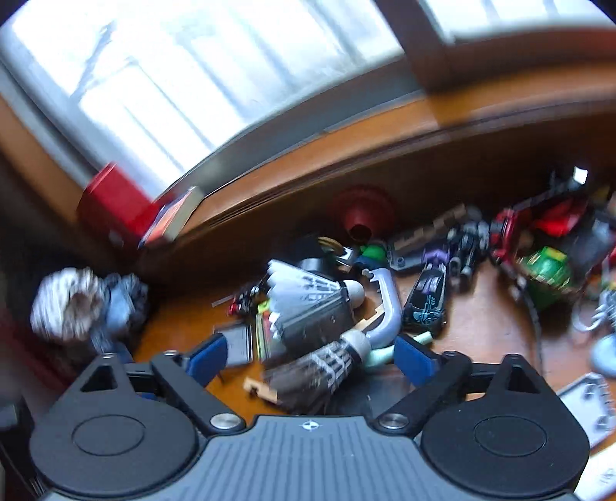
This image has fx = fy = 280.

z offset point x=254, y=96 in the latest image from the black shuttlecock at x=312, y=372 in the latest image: 26cm.
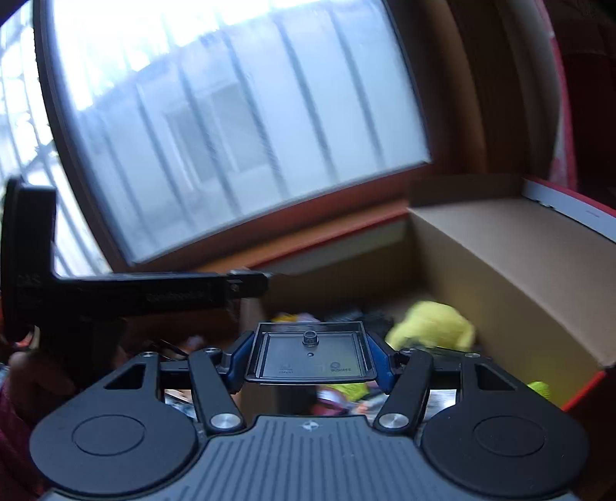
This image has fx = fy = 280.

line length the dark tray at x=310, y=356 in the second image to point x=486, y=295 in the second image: 21cm.
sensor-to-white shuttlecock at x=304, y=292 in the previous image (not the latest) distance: 23cm.
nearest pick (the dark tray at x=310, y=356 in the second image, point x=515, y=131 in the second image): The dark tray at x=310, y=356 in the second image.
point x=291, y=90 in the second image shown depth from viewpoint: 53cm.
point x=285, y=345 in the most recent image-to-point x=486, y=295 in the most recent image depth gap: 12cm.
